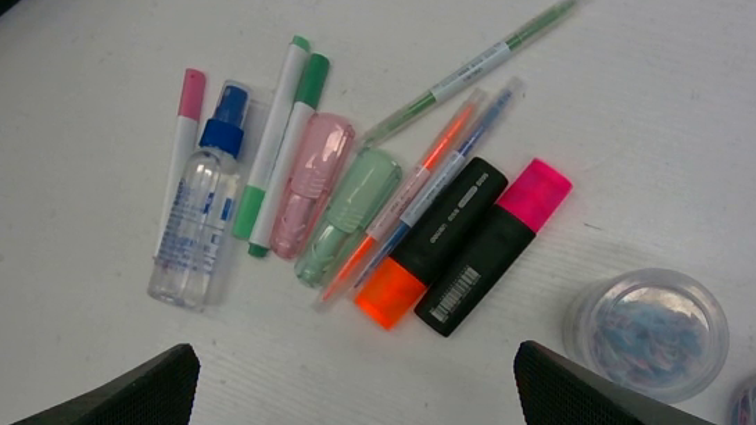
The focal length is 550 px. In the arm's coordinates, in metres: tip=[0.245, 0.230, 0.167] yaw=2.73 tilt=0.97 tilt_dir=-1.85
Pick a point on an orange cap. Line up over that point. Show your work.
Orange cap: at (394, 290)
Spot straight below the gripper: (413, 333)
Offset right in the image: about -0.008 m
Offset up in the image: about 0.023 m
Image right, in the arm's axes = (cos(yaw), sin(yaw)) = (cos(2.73), sin(2.73)) = (-0.916, 0.400)
Image up, in the arm's axes = (-sin(yaw), cos(yaw)) = (-0.400, -0.916)
Move = offset right * image right + offset up * image up = -0.008 * (-0.916, 0.400) + 0.023 * (-0.400, -0.916) = (-0.002, -0.024) m
New position = tip + move = (0.245, 0.230) + (-0.002, -0.024) = (0.243, 0.206) m
Length of the move = sqrt((-0.002)^2 + (-0.024)^2) = 0.024 m
Lined up before moving (within 0.02 m)? 0.024 >= 0.02, so no
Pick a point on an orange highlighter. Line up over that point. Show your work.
Orange highlighter: at (450, 138)
Spot straight below the gripper: (413, 333)
Offset right in the image: about 0.022 m
Offset up in the image: about 0.108 m
Image right, in the arm's axes = (cos(yaw), sin(yaw)) = (cos(2.73), sin(2.73)) = (-0.916, 0.400)
Image up, in the arm's axes = (-sin(yaw), cos(yaw)) = (-0.400, -0.916)
Move = offset right * image right + offset up * image up = 0.022 * (-0.916, 0.400) + 0.108 * (-0.400, -0.916) = (-0.063, -0.090) m
New position = tip + move = (0.245, 0.230) + (-0.063, -0.090) = (0.182, 0.140) m
Length of the move = sqrt((-0.063)^2 + (-0.090)^2) = 0.110 m
Lined up before moving (within 0.02 m)? 0.110 >= 0.02, so no
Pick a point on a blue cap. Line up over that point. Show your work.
Blue cap: at (225, 135)
Spot straight below the gripper: (413, 333)
Offset right in the image: about -0.102 m
Offset up in the image: about 0.111 m
Image right, in the arm's axes = (cos(yaw), sin(yaw)) = (cos(2.73), sin(2.73)) = (-0.916, 0.400)
Image up, in the arm's axes = (-sin(yaw), cos(yaw)) = (-0.400, -0.916)
Move = offset right * image right + offset up * image up = -0.102 * (-0.916, 0.400) + 0.111 * (-0.400, -0.916) = (0.049, -0.142) m
New position = tip + move = (0.245, 0.230) + (0.049, -0.142) = (0.294, 0.088) m
Length of the move = sqrt(0.049^2 + (-0.142)^2) = 0.150 m
Lined up before moving (within 0.02 m)? 0.150 >= 0.02, so no
